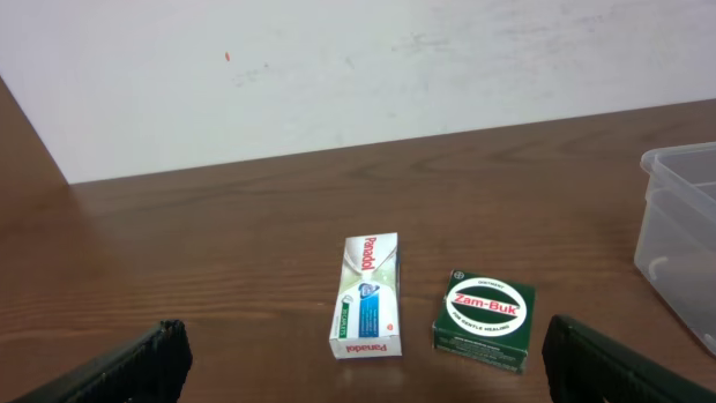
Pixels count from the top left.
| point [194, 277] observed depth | 38.5 cm |
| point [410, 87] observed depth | 56.7 cm |
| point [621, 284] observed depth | 30.1 cm |
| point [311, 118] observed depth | 59.3 cm |
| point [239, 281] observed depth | 37.1 cm |
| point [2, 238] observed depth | 51.9 cm |
